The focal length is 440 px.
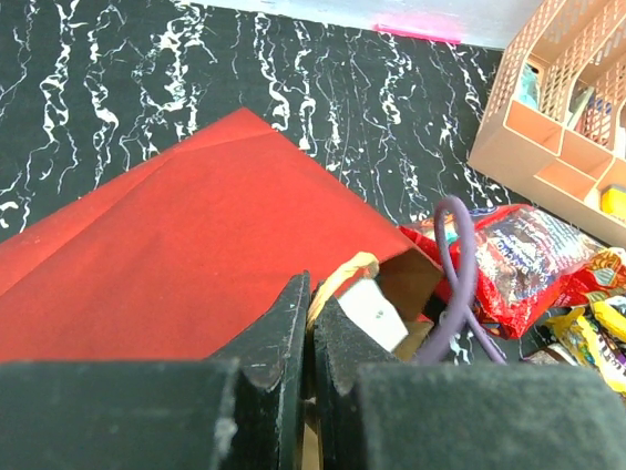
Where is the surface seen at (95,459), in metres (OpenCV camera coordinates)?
(-0.015, 0.015, 0.029)

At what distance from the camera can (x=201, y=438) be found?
0.031 metres

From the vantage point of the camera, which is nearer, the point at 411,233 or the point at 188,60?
the point at 411,233

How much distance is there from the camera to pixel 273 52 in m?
0.636

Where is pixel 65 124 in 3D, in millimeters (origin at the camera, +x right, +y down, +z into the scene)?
(-285, -127, 497)

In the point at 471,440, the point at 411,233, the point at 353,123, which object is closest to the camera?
the point at 471,440

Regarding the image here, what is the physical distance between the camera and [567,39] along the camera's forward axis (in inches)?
28.53

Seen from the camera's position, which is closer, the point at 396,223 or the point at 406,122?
the point at 396,223

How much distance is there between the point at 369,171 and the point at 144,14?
387mm

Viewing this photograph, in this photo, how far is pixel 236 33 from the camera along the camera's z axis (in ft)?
2.085

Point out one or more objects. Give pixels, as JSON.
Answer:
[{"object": "tan cord handle", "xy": [344, 268]}]

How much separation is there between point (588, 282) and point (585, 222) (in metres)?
0.185

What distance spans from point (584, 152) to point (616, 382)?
0.309 m

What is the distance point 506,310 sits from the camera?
402 millimetres

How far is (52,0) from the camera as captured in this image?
57.7 centimetres

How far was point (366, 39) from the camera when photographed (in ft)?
2.306

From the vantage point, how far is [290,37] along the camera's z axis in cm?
66.1

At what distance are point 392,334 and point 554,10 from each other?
0.641 m
